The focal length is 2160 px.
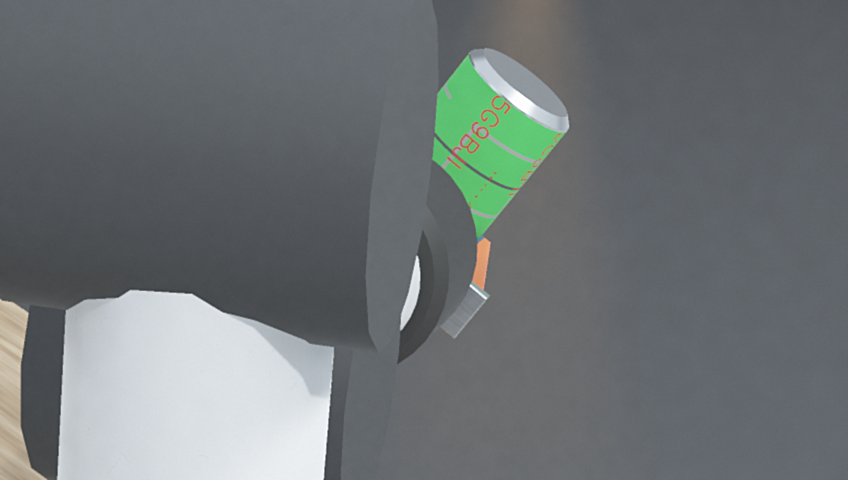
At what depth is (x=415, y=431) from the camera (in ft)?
7.897

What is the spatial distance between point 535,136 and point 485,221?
0.152 feet

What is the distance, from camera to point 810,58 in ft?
10.288

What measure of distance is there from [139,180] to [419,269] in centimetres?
29.3

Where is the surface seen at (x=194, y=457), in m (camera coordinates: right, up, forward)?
(-0.057, -0.054, 0.532)

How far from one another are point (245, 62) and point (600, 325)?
2.096 metres

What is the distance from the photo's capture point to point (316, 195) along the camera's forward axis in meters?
0.498

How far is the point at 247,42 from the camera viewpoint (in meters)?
0.508

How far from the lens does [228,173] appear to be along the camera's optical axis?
501 mm

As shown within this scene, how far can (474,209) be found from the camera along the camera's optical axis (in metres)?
0.915

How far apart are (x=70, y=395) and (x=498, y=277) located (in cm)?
211.7

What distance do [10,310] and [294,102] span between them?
2.067 ft

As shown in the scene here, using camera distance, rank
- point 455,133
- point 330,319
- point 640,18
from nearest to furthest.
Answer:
point 330,319 → point 455,133 → point 640,18

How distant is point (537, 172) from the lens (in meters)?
2.860

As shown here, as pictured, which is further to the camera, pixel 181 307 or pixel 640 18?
pixel 640 18

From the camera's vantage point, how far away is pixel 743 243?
107.65 inches

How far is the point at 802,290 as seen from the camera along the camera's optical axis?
2652 millimetres

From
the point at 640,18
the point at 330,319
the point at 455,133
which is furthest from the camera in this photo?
the point at 640,18

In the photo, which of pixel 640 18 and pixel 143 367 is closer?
pixel 143 367

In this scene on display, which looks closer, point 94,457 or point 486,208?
point 94,457

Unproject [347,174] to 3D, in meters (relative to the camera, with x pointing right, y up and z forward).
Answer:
(-0.018, 0.015, 0.497)

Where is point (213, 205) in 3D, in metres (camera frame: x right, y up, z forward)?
(-0.049, 0.008, 0.504)

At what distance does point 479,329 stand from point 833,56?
0.866m
